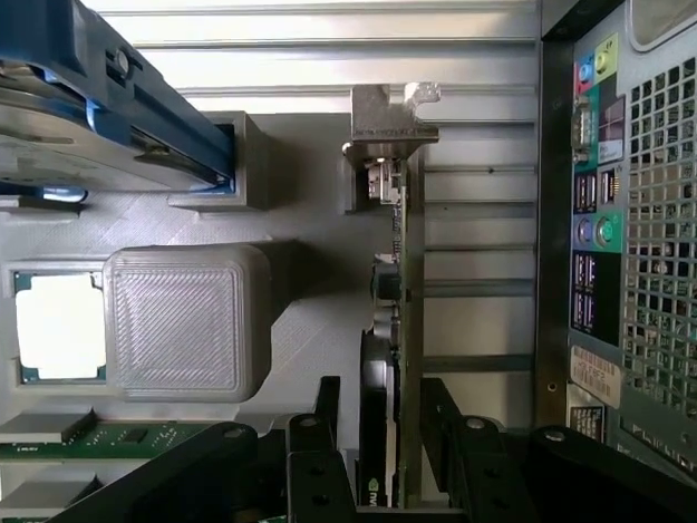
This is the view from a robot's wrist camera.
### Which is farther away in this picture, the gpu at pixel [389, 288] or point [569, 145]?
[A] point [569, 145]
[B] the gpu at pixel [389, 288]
A

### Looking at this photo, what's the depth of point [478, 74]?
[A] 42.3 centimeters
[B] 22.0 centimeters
B

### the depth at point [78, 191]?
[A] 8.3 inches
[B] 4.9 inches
A

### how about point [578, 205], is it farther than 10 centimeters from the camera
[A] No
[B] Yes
B

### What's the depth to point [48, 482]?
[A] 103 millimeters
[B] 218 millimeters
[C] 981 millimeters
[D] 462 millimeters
B

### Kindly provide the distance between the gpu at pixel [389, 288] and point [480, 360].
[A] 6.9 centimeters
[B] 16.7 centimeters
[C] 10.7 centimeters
C

